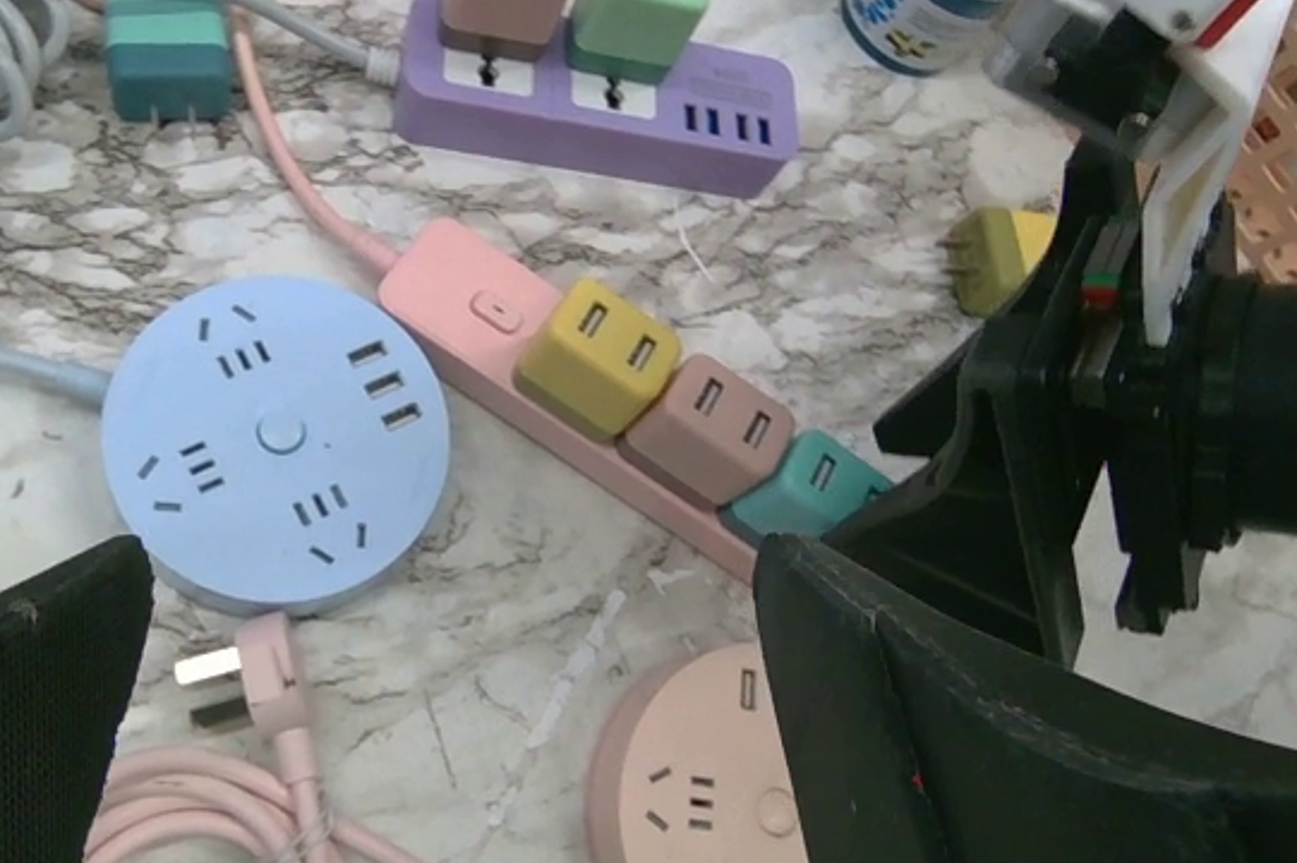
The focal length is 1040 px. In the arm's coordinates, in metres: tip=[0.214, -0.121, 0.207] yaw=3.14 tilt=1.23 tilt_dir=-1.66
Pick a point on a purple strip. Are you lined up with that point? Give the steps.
Purple strip: at (593, 99)
Going straight down, the gripper lands at: (327, 688)
Gap right in the image ≈ 0.087 m
Gap up in the image ≈ 0.216 m
Image right, in the arm's axes = (cos(yaw), sin(yaw)) = (cos(3.14), sin(3.14)) = (-1.000, 0.002)
Image up, in the arm's axes = (-sin(yaw), cos(yaw)) = (-0.002, -1.000)
Move = gap right × image right + gap up × image up = 0.087 × (-1.000, 0.002) + 0.216 × (-0.002, -1.000) = (-0.087, -0.216) m
New position = tip + move = (0.214, -0.121) + (-0.087, -0.216) = (0.127, -0.337) m
Distance to move = √((-0.087)² + (-0.216)²) = 0.233 m
Lined up (within 0.02 m)? 0.233 ≥ 0.02, so no
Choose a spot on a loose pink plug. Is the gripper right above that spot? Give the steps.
Loose pink plug: at (274, 679)
Going straight down, the gripper lands at: (327, 688)
Gap right in the image ≈ -0.018 m
Gap up in the image ≈ -0.001 m
Image right, in the arm's axes = (cos(yaw), sin(yaw)) = (cos(3.14), sin(3.14)) = (-1.000, 0.002)
Image up, in the arm's axes = (-sin(yaw), cos(yaw)) = (-0.002, -1.000)
Move = gap right × image right + gap up × image up = -0.018 × (-1.000, 0.002) + (-0.001) × (-0.002, -1.000) = (0.018, 0.001) m
New position = tip + move = (0.214, -0.121) + (0.018, 0.001) = (0.232, -0.120) m
Distance to move = √(0.018² + 0.001²) = 0.018 m
Lined up (within 0.02 m)? 0.018 < 0.02, so yes
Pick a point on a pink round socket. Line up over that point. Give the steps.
Pink round socket: at (701, 811)
Going straight down, the gripper lands at: (327, 688)
Gap right in the image ≈ 0.114 m
Gap up in the image ≈ -0.038 m
Image right, in the arm's axes = (cos(yaw), sin(yaw)) = (cos(3.14), sin(3.14)) = (-1.000, 0.002)
Image up, in the arm's axes = (-sin(yaw), cos(yaw)) = (-0.002, -1.000)
Move = gap right × image right + gap up × image up = 0.114 × (-1.000, 0.002) + (-0.038) × (-0.002, -1.000) = (-0.114, 0.038) m
New position = tip + move = (0.214, -0.121) + (-0.114, 0.038) = (0.100, -0.083) m
Distance to move = √((-0.114)² + 0.038²) = 0.120 m
Lined up already (within 0.02 m)? 0.120 ≥ 0.02, so no
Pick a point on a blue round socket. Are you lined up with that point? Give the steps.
Blue round socket: at (276, 439)
Going straight down, the gripper lands at: (327, 688)
Gap right in the image ≈ -0.022 m
Gap up in the image ≈ 0.073 m
Image right, in the arm's axes = (cos(yaw), sin(yaw)) = (cos(3.14), sin(3.14)) = (-1.000, 0.002)
Image up, in the arm's axes = (-sin(yaw), cos(yaw)) = (-0.002, -1.000)
Move = gap right × image right + gap up × image up = -0.022 × (-1.000, 0.002) + 0.073 × (-0.002, -1.000) = (0.022, -0.073) m
New position = tip + move = (0.214, -0.121) + (0.022, -0.073) = (0.236, -0.194) m
Distance to move = √(0.022² + (-0.073)²) = 0.076 m
Lined up (within 0.02 m)? 0.076 ≥ 0.02, so no
